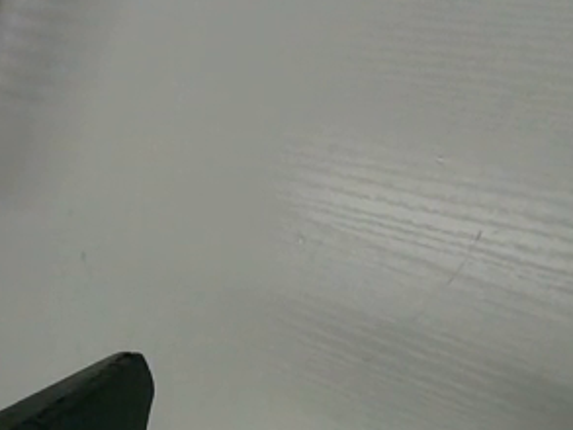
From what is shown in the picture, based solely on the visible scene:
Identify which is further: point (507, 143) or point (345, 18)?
point (345, 18)

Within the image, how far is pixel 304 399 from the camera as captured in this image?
31.2 cm

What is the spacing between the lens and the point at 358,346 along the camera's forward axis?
0.989 feet

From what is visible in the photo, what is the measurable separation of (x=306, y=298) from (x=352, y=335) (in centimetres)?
2.6

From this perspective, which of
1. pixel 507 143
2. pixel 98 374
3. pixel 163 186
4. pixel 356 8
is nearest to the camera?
pixel 98 374

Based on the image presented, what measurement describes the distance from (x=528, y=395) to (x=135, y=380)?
0.549 feet

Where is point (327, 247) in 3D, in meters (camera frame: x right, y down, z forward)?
(0.017, 0.013, 0.315)

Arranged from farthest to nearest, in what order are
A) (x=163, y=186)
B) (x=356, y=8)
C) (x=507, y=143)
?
(x=163, y=186), (x=356, y=8), (x=507, y=143)

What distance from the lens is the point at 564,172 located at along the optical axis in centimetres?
26.5

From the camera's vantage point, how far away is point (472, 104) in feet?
0.943

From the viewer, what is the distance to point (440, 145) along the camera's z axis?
29.2 centimetres

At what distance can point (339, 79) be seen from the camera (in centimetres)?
32.1

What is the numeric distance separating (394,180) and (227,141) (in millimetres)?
83

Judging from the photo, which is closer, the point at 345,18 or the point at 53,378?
the point at 345,18

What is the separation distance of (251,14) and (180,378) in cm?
16.3

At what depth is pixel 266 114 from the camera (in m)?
0.338

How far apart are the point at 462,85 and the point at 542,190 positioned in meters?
0.052

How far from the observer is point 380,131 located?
30.8cm

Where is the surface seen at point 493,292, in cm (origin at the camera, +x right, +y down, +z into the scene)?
(7.6, 2.8, 27.4)

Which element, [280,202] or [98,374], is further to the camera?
[280,202]

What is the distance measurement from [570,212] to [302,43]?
0.135 meters

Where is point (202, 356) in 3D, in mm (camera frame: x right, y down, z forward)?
(-36, 62, 342)

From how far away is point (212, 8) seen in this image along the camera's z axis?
36.1 cm
